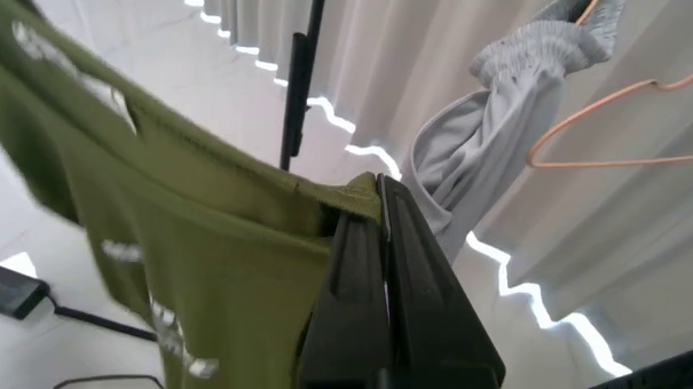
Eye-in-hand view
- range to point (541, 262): 127.7 centimeters
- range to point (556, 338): 125.2 centimeters
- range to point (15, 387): 84.3 centimeters
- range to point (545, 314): 129.7 centimeters
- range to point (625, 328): 114.0 centimeters
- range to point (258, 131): 155.4 centimeters
